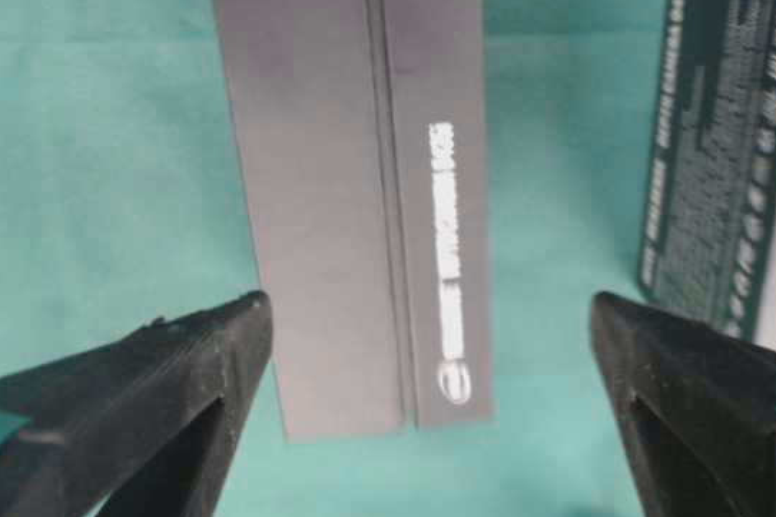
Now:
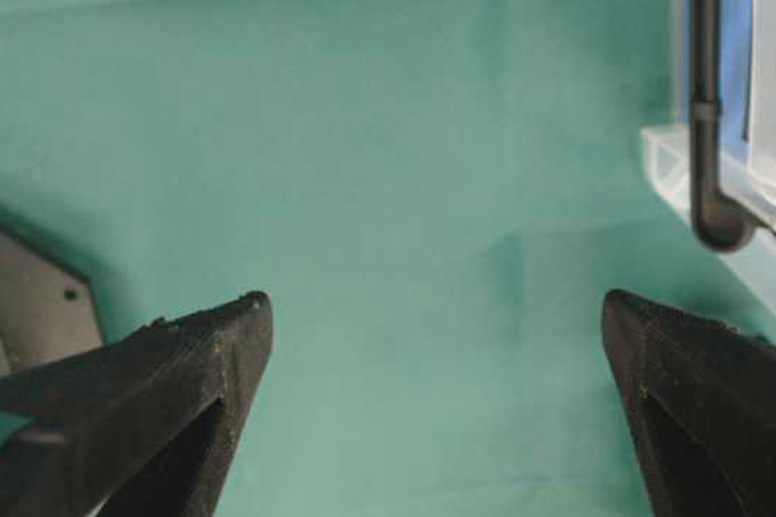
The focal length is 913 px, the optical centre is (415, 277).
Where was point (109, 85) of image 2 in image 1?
out of view
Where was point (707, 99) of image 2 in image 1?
out of view
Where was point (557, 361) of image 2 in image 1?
out of view
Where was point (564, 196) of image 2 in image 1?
out of view
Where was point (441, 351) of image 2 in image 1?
out of view
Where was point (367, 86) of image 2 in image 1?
out of view
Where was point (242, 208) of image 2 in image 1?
out of view
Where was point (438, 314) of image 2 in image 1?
out of view
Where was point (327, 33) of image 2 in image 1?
out of view
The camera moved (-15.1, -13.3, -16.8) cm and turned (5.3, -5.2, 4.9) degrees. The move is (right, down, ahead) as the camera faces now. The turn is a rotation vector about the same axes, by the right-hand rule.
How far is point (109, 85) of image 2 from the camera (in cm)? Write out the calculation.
Same point in image 1: out of view, so can't triangulate
Depth ≈ 35.4 cm
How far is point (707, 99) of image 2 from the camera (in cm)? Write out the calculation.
Same point in image 1: out of view, so can't triangulate
Depth ≈ 27.8 cm
